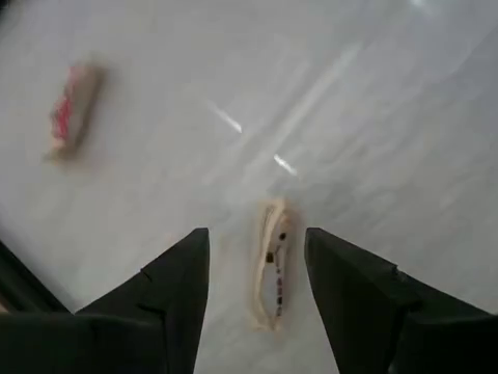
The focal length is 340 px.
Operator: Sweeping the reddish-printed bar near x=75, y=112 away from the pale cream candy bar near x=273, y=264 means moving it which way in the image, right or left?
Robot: Left
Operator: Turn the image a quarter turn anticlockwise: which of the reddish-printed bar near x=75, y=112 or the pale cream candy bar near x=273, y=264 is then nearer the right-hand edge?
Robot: The pale cream candy bar
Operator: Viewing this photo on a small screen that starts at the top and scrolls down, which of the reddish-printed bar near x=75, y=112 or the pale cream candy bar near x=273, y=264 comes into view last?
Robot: The pale cream candy bar
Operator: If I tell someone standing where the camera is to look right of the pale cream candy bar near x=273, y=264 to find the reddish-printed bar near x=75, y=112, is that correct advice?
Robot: No
